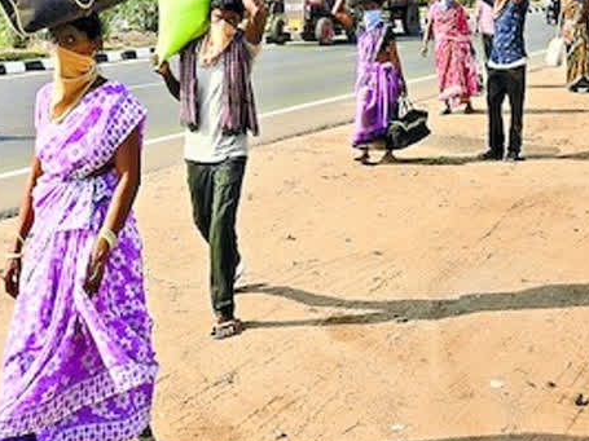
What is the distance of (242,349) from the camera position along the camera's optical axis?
533cm

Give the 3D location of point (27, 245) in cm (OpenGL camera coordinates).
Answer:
(-86, -8, -378)

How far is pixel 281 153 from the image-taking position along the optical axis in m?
11.3

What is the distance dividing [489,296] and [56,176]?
3068 mm

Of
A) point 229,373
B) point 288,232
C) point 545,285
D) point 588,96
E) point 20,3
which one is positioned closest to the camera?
point 20,3

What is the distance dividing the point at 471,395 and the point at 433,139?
7363 mm

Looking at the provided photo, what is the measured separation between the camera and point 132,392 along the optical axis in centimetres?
379

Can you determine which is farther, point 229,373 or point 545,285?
point 545,285

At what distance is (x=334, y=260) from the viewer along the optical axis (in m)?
6.99

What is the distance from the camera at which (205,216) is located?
566 cm

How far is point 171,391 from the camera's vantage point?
4811 millimetres

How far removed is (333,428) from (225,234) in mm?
1368

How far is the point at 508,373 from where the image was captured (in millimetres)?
4994

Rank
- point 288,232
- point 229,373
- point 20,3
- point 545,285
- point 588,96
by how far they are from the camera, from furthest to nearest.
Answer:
1. point 588,96
2. point 288,232
3. point 545,285
4. point 229,373
5. point 20,3

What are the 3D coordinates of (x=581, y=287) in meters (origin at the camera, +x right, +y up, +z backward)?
(1.52, -0.35, -6.30)

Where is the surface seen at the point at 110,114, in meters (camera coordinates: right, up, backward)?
(-0.57, 0.33, -3.65)

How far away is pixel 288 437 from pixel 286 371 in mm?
721

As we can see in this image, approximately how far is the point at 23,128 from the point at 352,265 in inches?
310

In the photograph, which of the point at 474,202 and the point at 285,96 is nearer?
the point at 474,202

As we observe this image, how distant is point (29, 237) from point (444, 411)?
1.76 meters

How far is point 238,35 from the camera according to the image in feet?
18.0

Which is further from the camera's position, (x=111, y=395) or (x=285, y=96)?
(x=285, y=96)

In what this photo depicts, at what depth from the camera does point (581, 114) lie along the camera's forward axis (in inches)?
551
